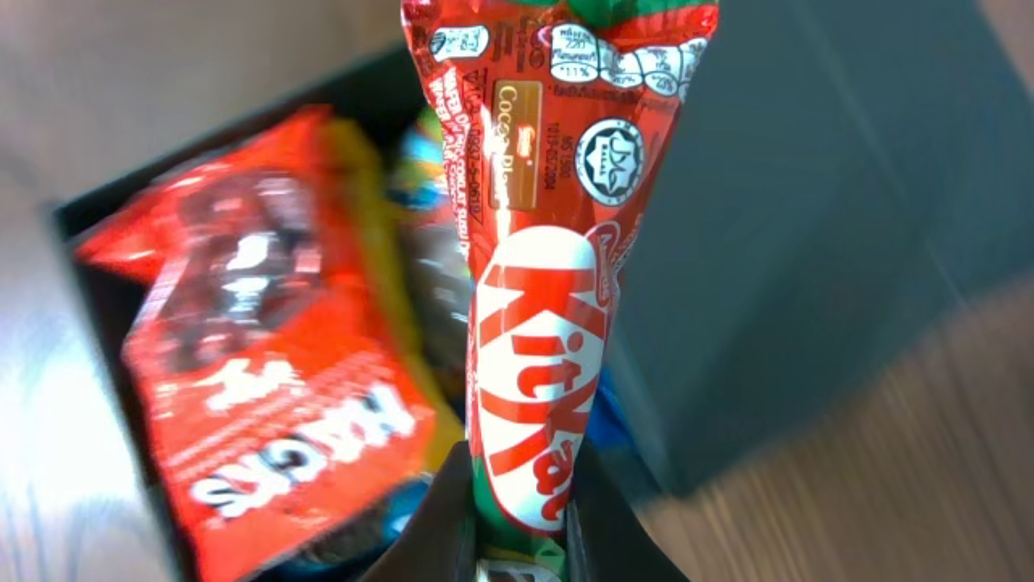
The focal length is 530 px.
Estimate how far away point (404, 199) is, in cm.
23.9
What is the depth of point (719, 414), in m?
0.255
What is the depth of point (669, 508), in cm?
25.5
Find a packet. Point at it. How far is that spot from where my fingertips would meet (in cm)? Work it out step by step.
Where the fingertips would meet: at (511, 481), depth ≈ 9.5 cm
Packet: at (288, 411), depth ≈ 18.1 cm
Ahead = object depth − fingertip depth = 18.1 − 9.5 = 8.6 cm
Right of the fingertips ≈ -7.8 cm
Down from the fingertips ≈ 0.8 cm
Distance = √(ahead² + right² + down²) = √(8.6² + (-7.8)² + 0.8²) = 11.6 cm
